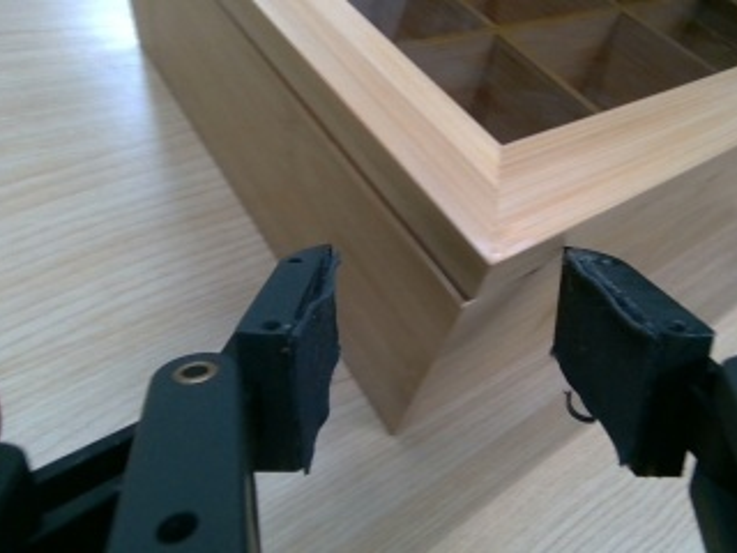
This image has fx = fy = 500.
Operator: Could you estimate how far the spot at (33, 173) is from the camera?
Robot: 19 cm
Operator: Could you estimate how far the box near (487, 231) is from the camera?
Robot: 9 cm
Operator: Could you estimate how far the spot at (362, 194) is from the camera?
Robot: 10 cm
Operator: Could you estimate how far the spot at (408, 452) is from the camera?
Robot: 15 cm
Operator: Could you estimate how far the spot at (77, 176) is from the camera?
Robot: 20 cm
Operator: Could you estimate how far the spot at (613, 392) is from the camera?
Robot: 8 cm
